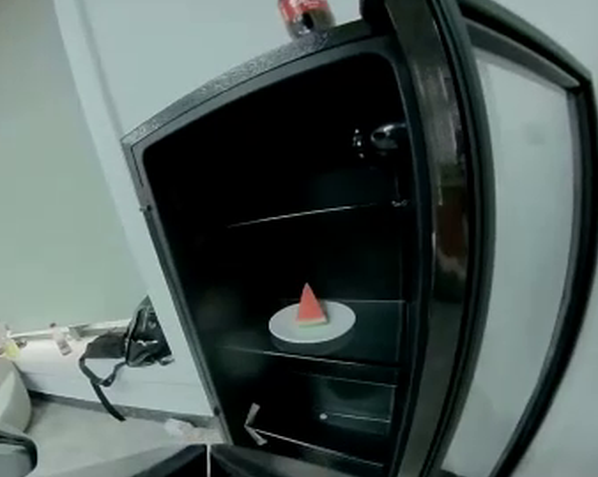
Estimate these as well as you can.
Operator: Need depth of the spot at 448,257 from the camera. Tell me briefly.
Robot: Roughly 24.3 cm from the viewpoint.
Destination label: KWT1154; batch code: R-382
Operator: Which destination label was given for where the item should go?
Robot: The destination label given is KWT1154.
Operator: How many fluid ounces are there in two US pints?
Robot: There are 32 US fluid ounces in two US pints.
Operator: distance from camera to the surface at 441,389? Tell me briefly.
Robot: Roughly 25.9 cm from the viewpoint.
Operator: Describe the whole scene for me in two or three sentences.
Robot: A black fridge-like cabinet with shelves stands open, with a slice of watermelon on a white plate inside. A bottle with a red label sits on top of the cabinet. To the left, a black bag with straps and a few small items rest on a low white ledge by a pale wall.
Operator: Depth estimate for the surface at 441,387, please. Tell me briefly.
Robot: 25.9 cm from the camera.
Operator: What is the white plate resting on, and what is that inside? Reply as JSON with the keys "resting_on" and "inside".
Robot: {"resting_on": "shelf", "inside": "black cabinet"}
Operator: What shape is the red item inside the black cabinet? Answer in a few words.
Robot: A triangular wedge.
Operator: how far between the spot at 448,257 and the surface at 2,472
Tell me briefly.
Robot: Straight line: 38.6 cm.
